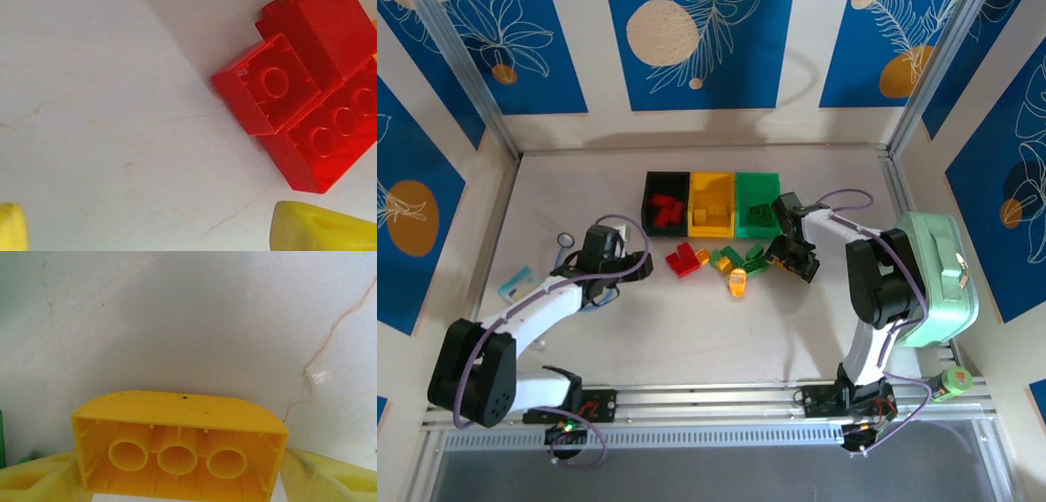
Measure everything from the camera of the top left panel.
What lateral offset separates the red bricks seen at (311, 85) from the gripper's fingertips? Roughly is fine.
Answer: Measured sideways from the fingers, the position of the red bricks seen at (311, 85) is 0.07 metres to the right.
how far ahead of the gripper tips is the red bricks seen at (311, 85) along its axis
Roughly is fine.
Answer: The along-axis distance from the fingertips to the red bricks seen at (311, 85) works out to 0.09 metres.
